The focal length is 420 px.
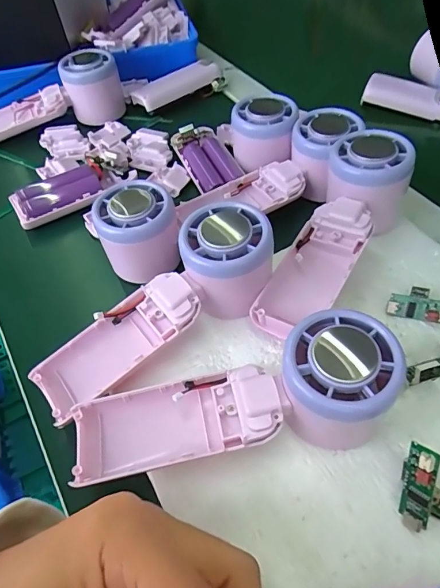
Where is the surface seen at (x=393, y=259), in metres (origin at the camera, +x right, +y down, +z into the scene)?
(0.122, -0.025, 0.296)

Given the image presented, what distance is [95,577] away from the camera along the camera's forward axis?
0.145 meters

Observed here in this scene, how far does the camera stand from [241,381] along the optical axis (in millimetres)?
218

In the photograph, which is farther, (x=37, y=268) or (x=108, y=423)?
(x=37, y=268)

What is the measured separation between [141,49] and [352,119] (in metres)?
0.262

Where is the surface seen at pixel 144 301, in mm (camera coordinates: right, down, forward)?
(-48, 5, 267)

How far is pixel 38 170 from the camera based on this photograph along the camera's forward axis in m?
0.394

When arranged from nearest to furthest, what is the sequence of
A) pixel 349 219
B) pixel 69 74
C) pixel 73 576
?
pixel 73 576 < pixel 349 219 < pixel 69 74

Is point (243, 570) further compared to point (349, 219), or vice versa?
point (349, 219)

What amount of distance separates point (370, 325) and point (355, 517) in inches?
3.71

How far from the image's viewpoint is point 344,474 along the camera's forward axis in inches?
8.42

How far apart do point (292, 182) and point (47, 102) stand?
266 mm

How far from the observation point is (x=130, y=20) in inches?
18.91

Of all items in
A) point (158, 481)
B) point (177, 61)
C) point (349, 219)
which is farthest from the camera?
point (177, 61)

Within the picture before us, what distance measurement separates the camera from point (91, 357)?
26.0cm

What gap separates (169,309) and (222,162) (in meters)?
0.205

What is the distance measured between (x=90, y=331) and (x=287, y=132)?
0.723 ft

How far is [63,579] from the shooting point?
145 millimetres

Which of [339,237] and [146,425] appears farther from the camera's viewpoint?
[339,237]

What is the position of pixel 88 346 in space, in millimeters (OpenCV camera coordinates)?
(-81, 32, 260)

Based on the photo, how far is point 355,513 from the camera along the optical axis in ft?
0.665

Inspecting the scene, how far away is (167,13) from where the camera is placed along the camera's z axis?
0.497m

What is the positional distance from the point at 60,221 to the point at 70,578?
286 millimetres
